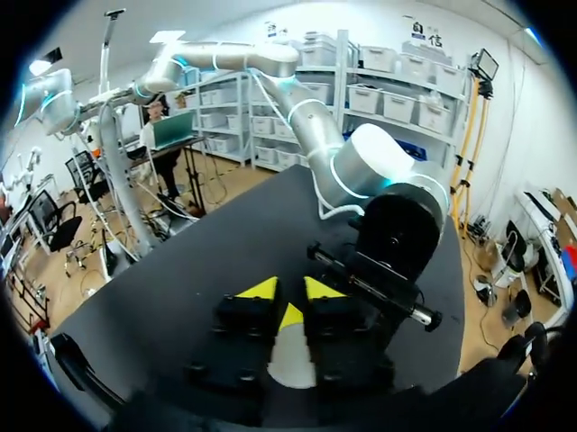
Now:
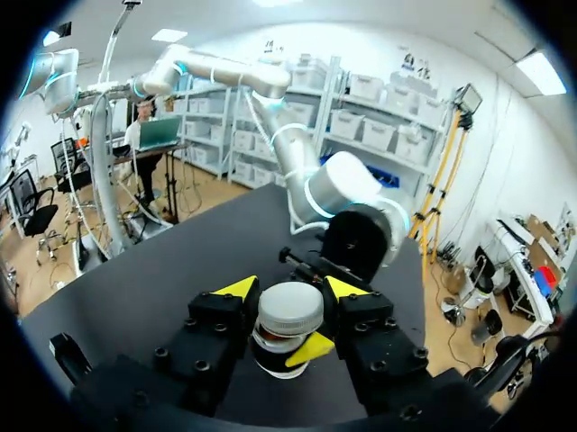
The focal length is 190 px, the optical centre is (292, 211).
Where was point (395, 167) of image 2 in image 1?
[419, 139]
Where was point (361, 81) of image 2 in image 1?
[373, 53]
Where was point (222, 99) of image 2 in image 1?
[234, 88]
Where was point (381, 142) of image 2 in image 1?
[403, 114]
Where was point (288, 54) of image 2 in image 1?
[292, 35]
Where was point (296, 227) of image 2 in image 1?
[325, 211]
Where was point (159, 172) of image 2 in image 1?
[180, 167]
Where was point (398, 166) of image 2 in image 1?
[422, 138]
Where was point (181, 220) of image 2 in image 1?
[208, 211]
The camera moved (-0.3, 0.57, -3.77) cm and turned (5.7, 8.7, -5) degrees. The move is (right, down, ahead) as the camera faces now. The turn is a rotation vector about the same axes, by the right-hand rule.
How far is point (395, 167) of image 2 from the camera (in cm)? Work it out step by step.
Match in image 1: (419, 139)
Lens distortion: too large to triangulate
Estimated depth ≈ 186.3 cm
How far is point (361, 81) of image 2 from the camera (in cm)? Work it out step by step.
Match in image 1: (373, 53)
Lens distortion: too large to triangulate
Estimated depth ≈ 132.4 cm
